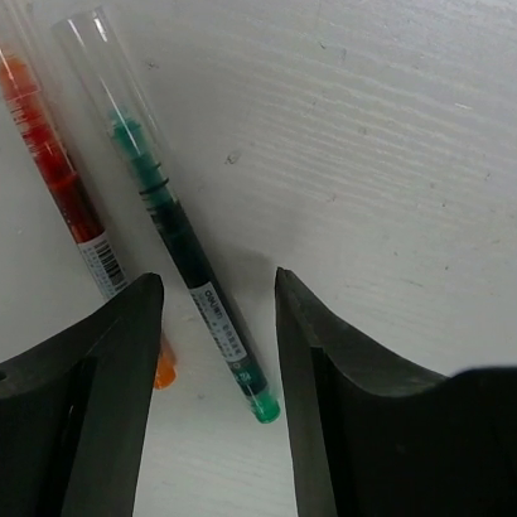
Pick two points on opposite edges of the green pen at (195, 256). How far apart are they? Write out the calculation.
Real span ≈ 14.6 cm
Edges: (75, 15), (276, 418)
Span in the image = √((276 − 75)² + (418 − 15)²) = 450 px
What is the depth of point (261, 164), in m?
0.147
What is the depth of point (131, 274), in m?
0.160
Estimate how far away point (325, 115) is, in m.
0.141
